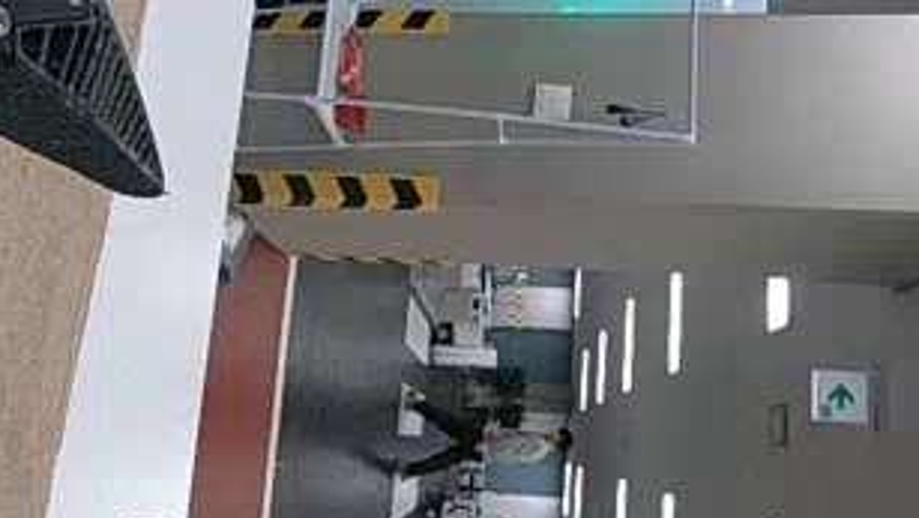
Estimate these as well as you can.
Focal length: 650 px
Planning a pinch grasp: is the white label @ 842,387 narrower than the 50 centimetres finger gap? Write 1 for yes and 0 for no.
Answer: 1
